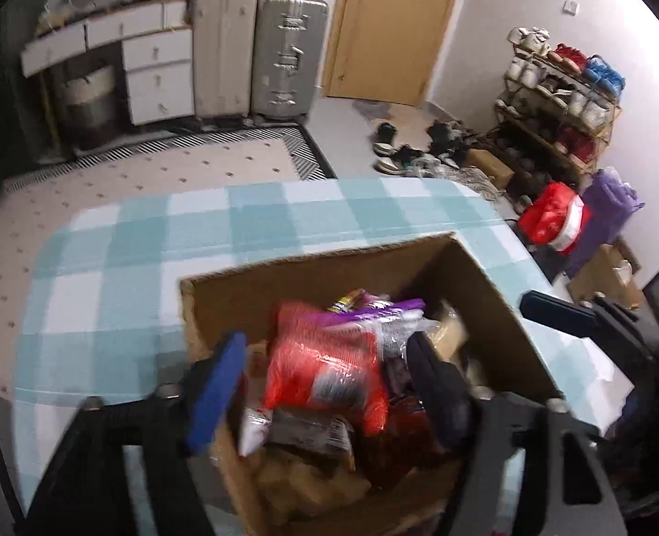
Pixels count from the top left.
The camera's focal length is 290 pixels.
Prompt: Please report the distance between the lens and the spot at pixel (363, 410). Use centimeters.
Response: 13.8 cm

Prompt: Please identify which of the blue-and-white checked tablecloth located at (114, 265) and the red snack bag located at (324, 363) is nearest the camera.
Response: the red snack bag

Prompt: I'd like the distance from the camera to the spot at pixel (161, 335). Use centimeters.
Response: 21.6 cm

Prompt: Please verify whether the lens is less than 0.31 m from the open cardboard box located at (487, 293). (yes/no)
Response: yes

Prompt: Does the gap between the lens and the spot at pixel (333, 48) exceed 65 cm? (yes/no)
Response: yes

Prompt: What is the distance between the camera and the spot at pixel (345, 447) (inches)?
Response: 5.8 in

